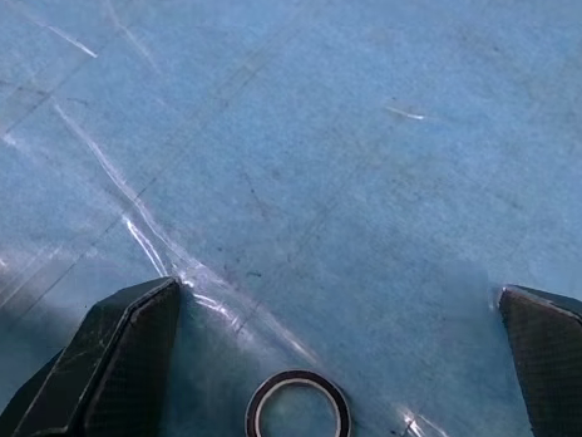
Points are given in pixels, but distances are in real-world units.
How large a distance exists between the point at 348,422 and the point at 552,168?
84 mm

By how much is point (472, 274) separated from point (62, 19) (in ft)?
0.427

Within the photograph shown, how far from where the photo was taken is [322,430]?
9.6cm

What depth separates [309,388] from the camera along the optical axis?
0.100 m

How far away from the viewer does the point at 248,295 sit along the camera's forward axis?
108mm

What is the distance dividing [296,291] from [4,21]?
113 millimetres

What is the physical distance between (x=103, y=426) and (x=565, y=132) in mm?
133

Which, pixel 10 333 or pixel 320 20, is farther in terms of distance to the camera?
pixel 320 20

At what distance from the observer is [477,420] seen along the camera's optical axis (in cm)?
9.9

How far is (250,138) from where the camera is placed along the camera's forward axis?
127 millimetres

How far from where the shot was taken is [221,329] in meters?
0.104

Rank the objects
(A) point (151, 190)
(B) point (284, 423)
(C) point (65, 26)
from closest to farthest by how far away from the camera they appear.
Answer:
(B) point (284, 423)
(A) point (151, 190)
(C) point (65, 26)

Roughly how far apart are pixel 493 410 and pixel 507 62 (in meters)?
0.098

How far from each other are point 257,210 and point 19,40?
0.084 meters

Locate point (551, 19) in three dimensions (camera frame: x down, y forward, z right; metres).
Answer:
(-0.061, 0.156, 0.080)

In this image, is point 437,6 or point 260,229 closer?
point 260,229

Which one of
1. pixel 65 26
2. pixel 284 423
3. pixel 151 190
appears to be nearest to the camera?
pixel 284 423

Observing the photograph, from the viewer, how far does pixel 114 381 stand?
0.214 feet

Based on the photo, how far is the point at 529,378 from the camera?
0.091 metres

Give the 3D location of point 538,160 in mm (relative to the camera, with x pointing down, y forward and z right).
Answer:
(-15, 131, 64)

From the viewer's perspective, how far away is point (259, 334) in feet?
0.341

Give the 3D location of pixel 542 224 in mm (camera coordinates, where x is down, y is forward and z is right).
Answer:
(1, 122, 61)
